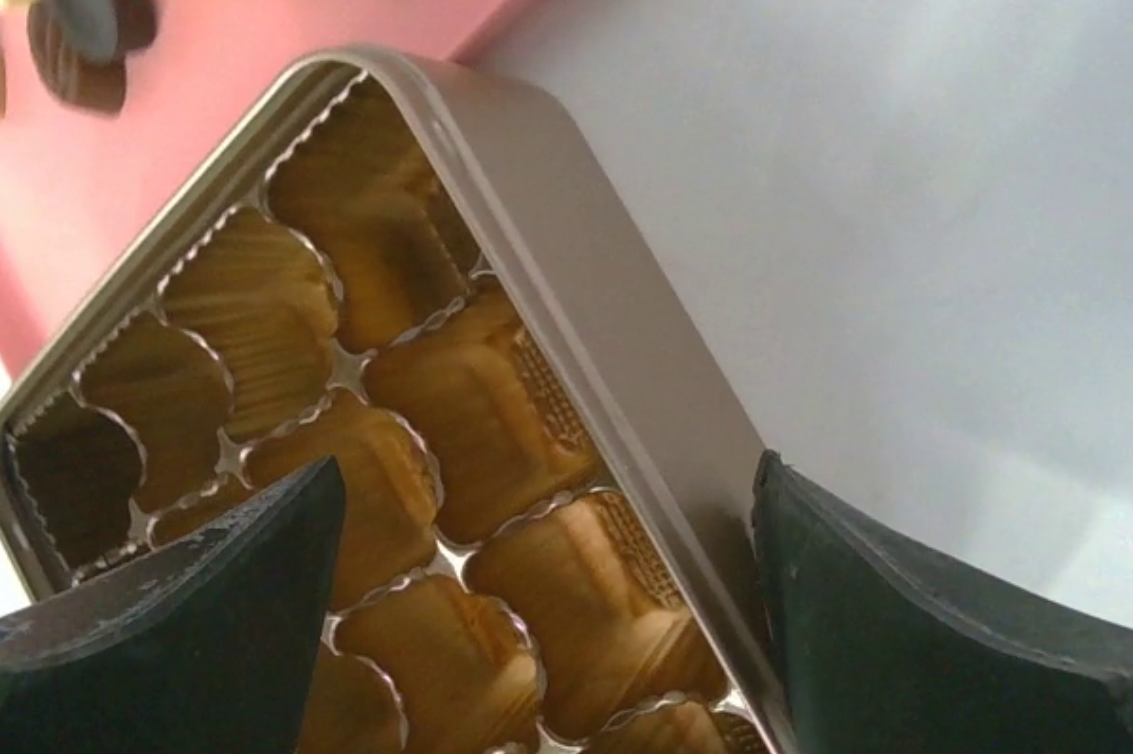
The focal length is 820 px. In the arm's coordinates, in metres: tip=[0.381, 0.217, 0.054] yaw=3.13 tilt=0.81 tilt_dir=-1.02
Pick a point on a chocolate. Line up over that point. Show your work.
Chocolate: at (88, 84)
Spot straight below the gripper: (565, 467)
Offset right in the picture: about -0.175 m
Offset up in the picture: about 0.082 m
Picture right, in the arm's axes = (cos(yaw), sin(yaw)) = (cos(3.13), sin(3.13)) = (-1.000, 0.012)
Picture up, in the arm's axes = (-sin(yaw), cos(yaw)) = (-0.012, -1.000)
Move = offset right * picture right + offset up * picture up = -0.175 * (-1.000, 0.012) + 0.082 * (-0.012, -1.000) = (0.174, -0.084) m
Target = tip + move = (0.381, 0.217) + (0.174, -0.084) = (0.555, 0.133) m
Distance to move = sqrt(0.174^2 + (-0.084)^2) = 0.193 m
Lined up to begin with (within 0.02 m)? 0.193 >= 0.02, so no
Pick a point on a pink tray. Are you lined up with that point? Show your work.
Pink tray: at (42, 186)
Spot straight below the gripper: (565, 467)
Offset right in the picture: about -0.221 m
Offset up in the picture: about 0.052 m
Picture right, in the arm's axes = (cos(yaw), sin(yaw)) = (cos(3.13), sin(3.13)) = (-1.000, 0.012)
Picture up, in the arm's axes = (-sin(yaw), cos(yaw)) = (-0.012, -1.000)
Move = offset right * picture right + offset up * picture up = -0.221 * (-1.000, 0.012) + 0.052 * (-0.012, -1.000) = (0.220, -0.055) m
Target = tip + move = (0.381, 0.217) + (0.220, -0.055) = (0.601, 0.162) m
Distance to move = sqrt(0.220^2 + (-0.055)^2) = 0.227 m
Lined up (within 0.02 m)? 0.227 >= 0.02, so no
